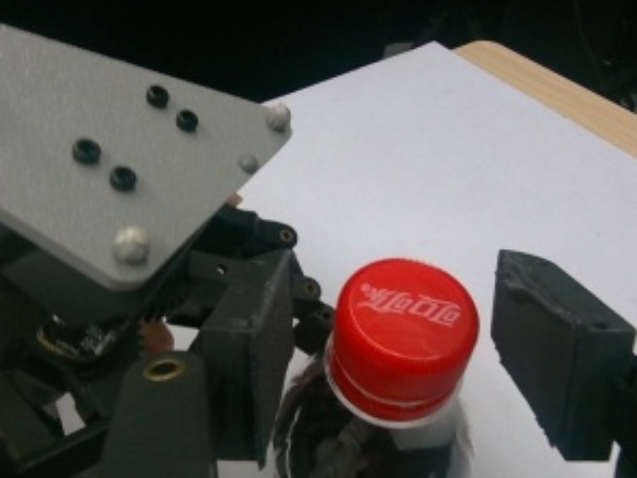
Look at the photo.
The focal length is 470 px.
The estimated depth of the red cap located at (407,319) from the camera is 10.5 centimetres.
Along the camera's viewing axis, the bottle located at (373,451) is 11.9 centimetres out.
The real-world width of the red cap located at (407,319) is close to 3.0 centimetres.
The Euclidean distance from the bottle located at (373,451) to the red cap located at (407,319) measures 3.9 centimetres.
